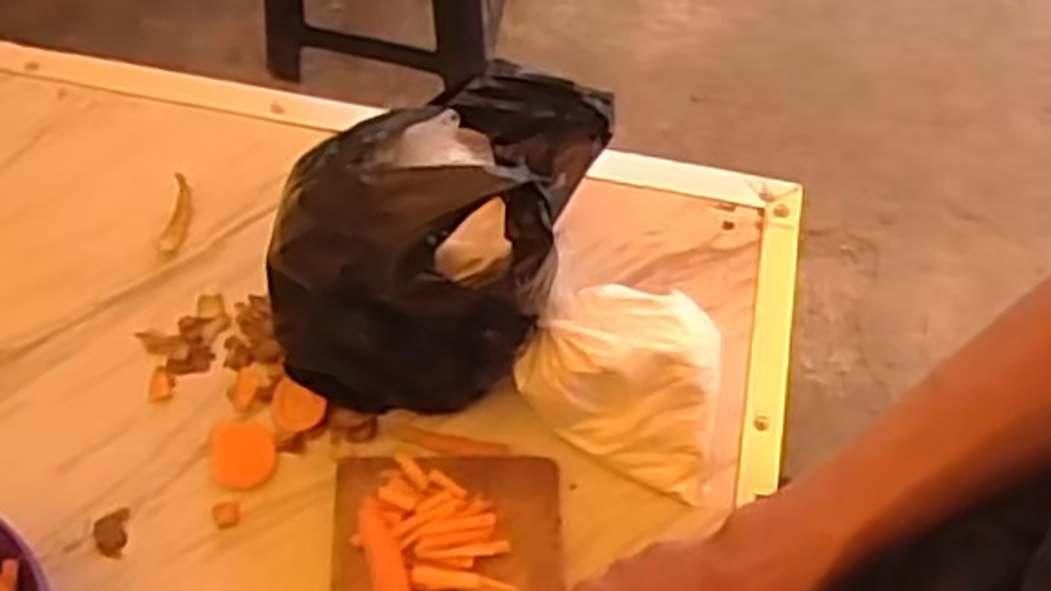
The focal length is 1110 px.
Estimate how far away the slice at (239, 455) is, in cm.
66.9
